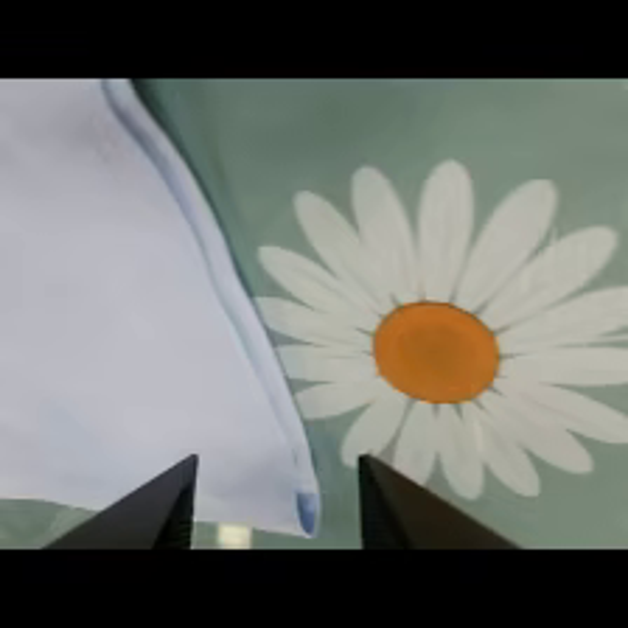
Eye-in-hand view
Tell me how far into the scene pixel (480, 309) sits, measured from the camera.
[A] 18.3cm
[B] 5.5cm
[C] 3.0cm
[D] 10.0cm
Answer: A
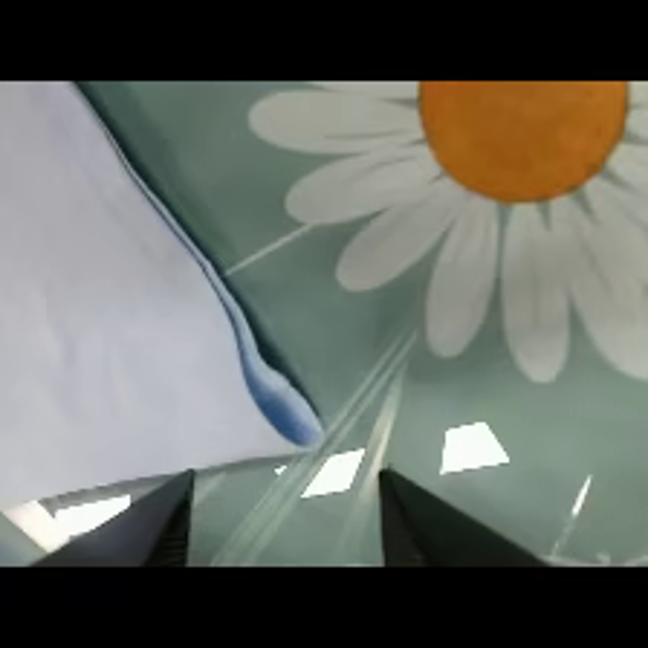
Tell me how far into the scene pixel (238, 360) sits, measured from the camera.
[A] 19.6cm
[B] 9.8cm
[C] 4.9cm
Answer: A
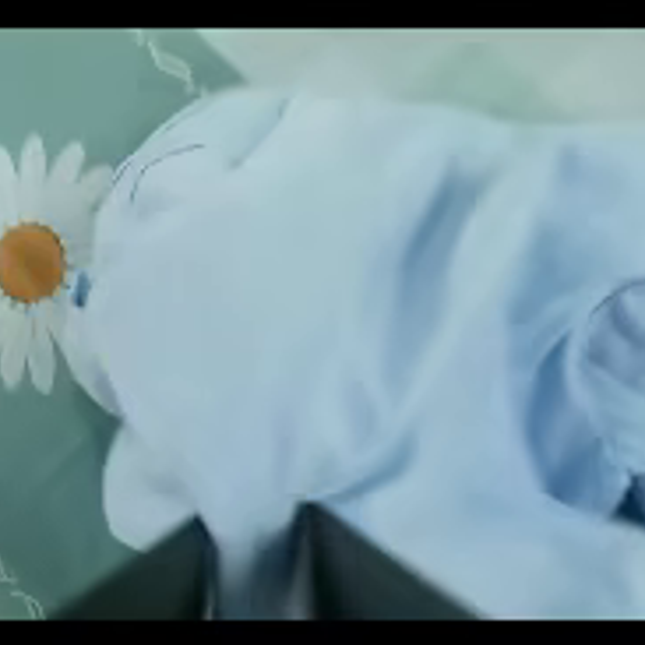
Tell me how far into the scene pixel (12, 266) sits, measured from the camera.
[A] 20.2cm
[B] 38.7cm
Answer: B
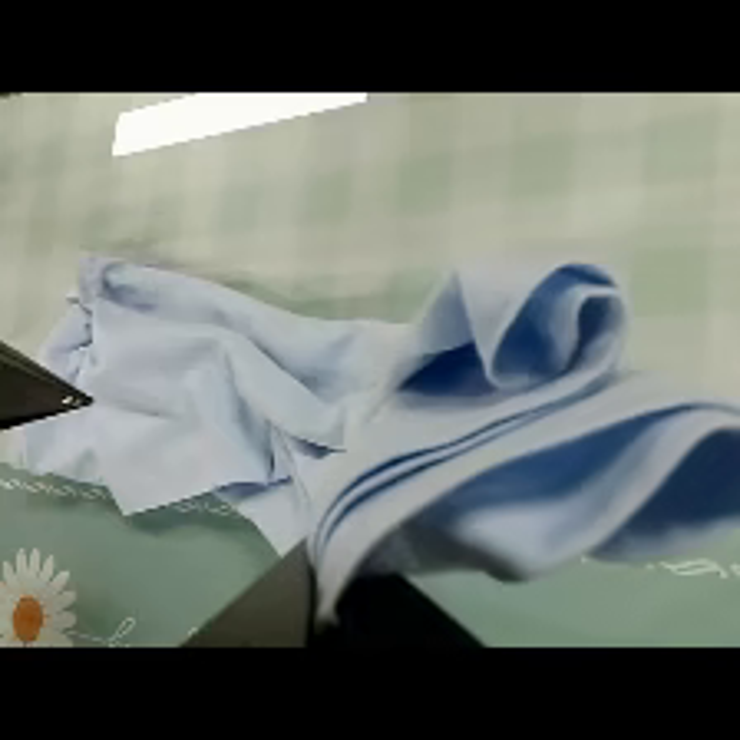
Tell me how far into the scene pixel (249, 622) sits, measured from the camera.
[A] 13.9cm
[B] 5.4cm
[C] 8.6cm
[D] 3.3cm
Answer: A
